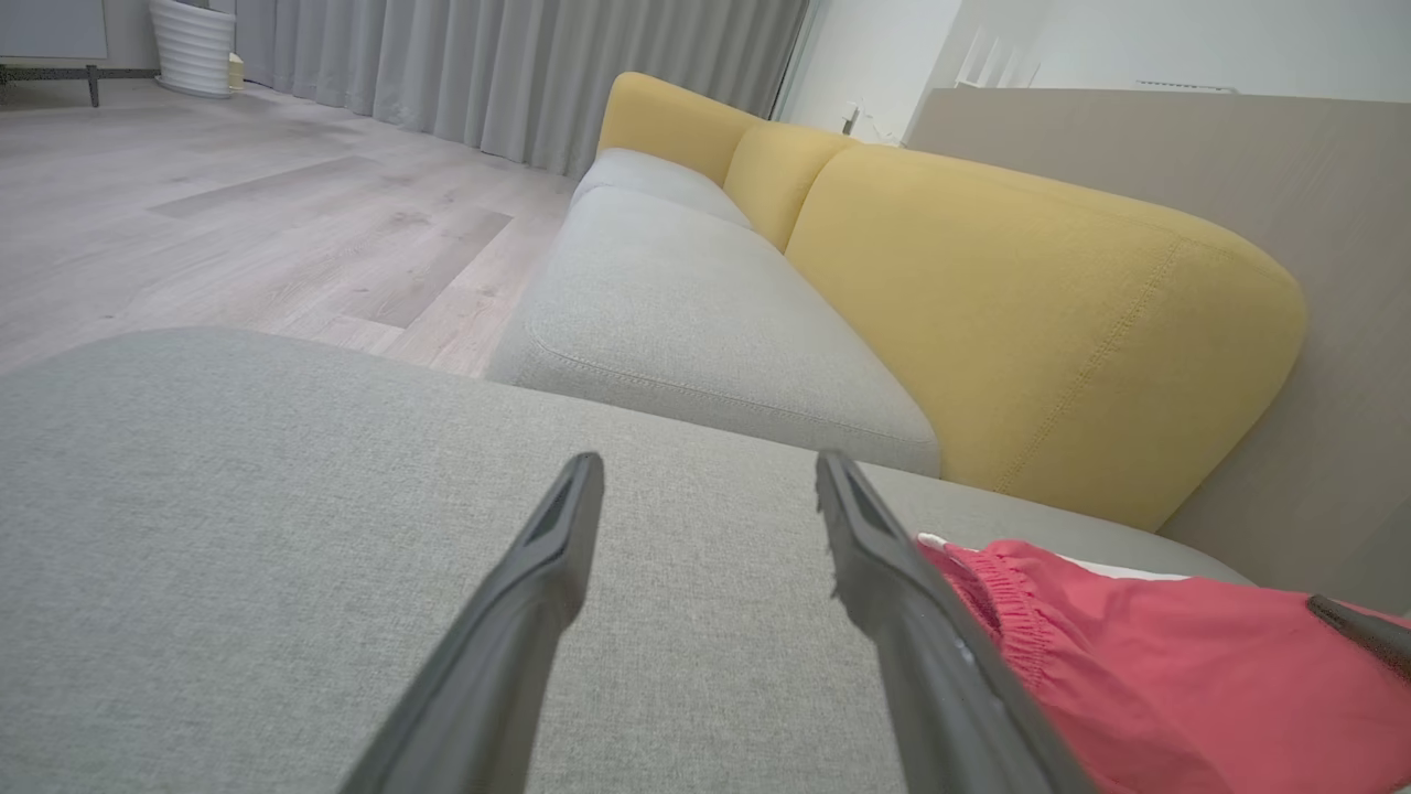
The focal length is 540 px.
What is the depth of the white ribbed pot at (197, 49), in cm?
213.8
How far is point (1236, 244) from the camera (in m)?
0.56
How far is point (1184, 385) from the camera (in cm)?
58.2
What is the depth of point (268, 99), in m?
2.69
